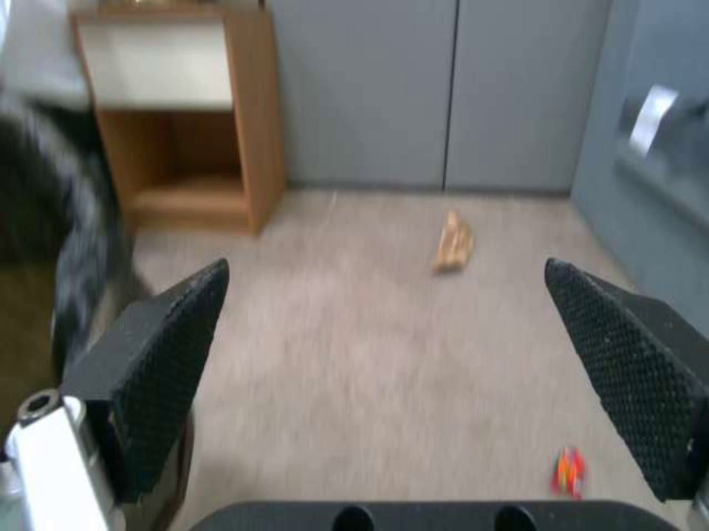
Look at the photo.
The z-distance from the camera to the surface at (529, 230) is 102 centimeters.
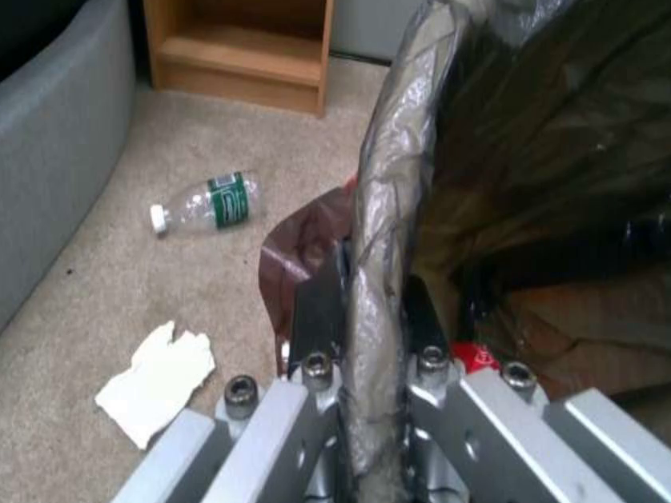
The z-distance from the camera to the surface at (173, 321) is 52 centimeters.
